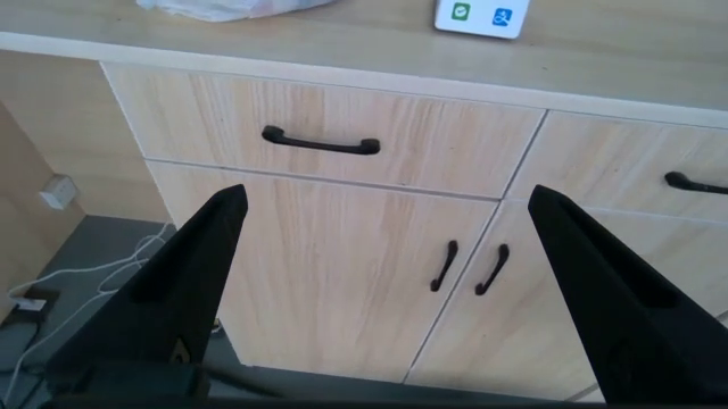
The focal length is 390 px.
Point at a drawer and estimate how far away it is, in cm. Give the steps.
Location: (453, 142)
Edge pixels: (124, 109), (522, 154)
Size in the image = √((522 − 124)² + (154 − 109)²) = 401 px
Actual size ≈ 43.3 cm
Distance from the camera = focal length × actual size ÷ size in the image = 390 × 43.3 ÷ 401 = 42.1 cm
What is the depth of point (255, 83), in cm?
37.5
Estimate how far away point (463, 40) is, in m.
0.42
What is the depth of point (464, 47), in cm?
40.6
